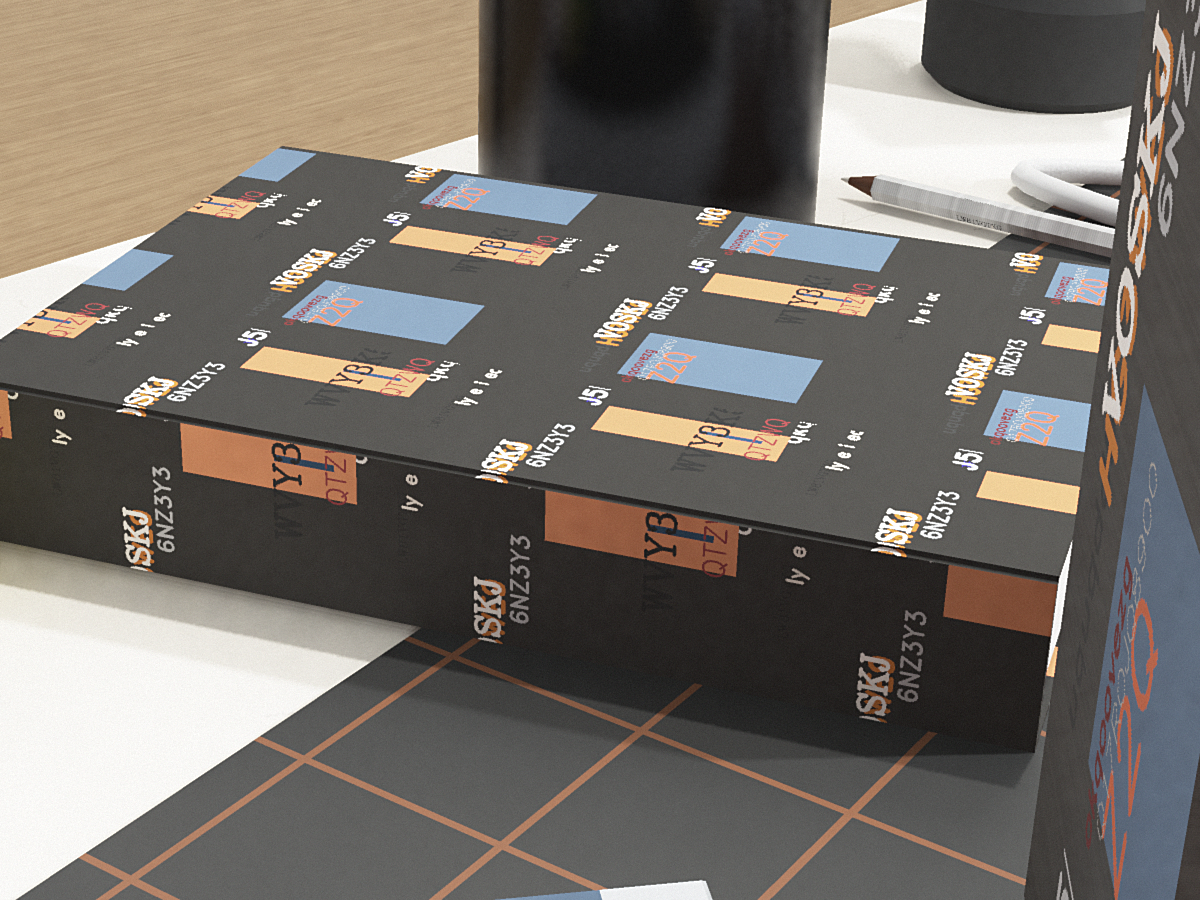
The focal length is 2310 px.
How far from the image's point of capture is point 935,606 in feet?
1.220

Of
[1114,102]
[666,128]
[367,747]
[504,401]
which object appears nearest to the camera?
[367,747]

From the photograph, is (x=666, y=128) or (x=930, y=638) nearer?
(x=930, y=638)

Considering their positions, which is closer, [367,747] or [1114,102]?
[367,747]

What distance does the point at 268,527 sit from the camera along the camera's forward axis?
1.342 ft

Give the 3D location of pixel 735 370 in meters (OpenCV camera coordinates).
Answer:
(0.025, -0.015, 0.430)

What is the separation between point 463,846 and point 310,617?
7.6 centimetres

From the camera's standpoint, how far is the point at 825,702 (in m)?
0.386

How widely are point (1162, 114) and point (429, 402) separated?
0.585 feet

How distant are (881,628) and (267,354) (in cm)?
12.9

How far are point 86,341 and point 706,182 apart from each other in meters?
0.170

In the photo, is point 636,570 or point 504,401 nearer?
point 636,570

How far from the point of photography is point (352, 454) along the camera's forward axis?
397 millimetres

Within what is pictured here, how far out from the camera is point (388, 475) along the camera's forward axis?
1.299 feet

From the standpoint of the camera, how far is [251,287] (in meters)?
0.459

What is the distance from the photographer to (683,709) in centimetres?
38.6

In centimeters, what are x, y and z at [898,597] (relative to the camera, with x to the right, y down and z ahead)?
(4.8, 2.4, 37.3)

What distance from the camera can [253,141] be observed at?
10.849ft

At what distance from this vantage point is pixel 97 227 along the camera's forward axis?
2.988 m

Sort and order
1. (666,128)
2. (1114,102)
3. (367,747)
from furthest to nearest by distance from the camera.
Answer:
1. (1114,102)
2. (666,128)
3. (367,747)

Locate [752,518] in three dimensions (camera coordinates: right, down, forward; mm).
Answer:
(25, 11, 378)

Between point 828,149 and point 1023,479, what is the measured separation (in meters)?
0.271

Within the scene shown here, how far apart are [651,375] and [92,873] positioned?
0.467 feet
